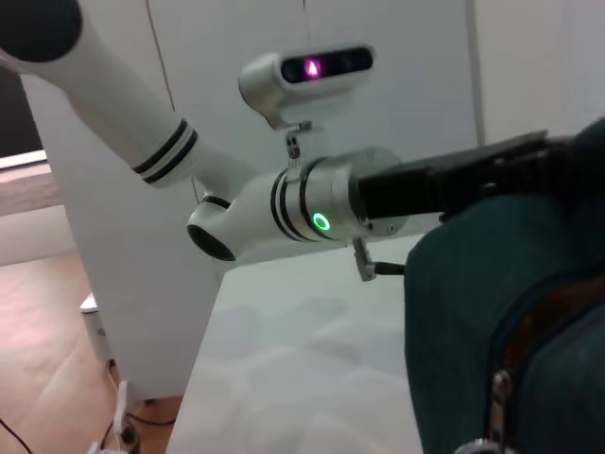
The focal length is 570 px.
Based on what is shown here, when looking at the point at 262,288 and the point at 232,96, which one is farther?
the point at 232,96

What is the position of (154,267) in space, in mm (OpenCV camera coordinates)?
(-415, 102, 1546)

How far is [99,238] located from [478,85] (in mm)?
1027

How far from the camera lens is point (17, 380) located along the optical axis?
80.68 inches

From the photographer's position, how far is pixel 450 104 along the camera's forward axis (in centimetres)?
134.7

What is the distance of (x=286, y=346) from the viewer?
532 mm

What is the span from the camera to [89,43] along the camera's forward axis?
0.378 m

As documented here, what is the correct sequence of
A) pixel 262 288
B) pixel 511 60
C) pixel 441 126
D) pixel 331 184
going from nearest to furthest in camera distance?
pixel 331 184 → pixel 262 288 → pixel 511 60 → pixel 441 126

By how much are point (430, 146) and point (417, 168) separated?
3.823 ft

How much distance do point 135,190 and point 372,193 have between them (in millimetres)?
1278

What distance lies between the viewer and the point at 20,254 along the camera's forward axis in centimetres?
316.4

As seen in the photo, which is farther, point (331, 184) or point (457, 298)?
point (331, 184)

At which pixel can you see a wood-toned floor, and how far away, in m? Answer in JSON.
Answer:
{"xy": [48, 340], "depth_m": 2.298}

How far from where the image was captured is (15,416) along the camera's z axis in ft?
6.051

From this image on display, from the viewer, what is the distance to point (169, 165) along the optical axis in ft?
1.384

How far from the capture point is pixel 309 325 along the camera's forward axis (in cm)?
56.3

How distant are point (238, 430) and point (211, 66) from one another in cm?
108.9

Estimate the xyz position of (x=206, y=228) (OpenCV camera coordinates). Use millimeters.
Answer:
(-77, -1, 433)
